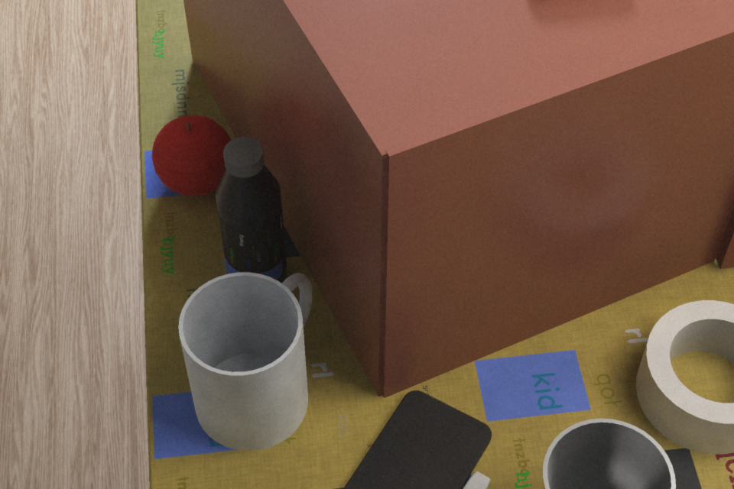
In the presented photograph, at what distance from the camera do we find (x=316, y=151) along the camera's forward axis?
933mm

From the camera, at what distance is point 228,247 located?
1036 mm

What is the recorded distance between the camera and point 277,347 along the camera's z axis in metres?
1.028

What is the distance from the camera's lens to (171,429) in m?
1.007

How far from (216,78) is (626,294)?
41.5cm

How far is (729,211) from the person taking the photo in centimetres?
104.8

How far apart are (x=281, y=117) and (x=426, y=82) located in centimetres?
19.7

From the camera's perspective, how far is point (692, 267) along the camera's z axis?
1095 millimetres

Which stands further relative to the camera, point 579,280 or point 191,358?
point 579,280

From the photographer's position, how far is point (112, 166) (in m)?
2.065

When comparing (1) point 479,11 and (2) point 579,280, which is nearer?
(1) point 479,11

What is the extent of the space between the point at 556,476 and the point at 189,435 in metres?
0.288

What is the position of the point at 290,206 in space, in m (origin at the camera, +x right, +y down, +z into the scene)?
(-0.064, -0.032, 1.079)

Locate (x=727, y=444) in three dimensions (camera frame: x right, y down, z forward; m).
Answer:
(0.275, 0.153, 0.981)

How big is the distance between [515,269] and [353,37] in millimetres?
226

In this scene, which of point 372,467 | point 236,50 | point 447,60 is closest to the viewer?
point 447,60

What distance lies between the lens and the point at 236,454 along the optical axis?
0.994 metres
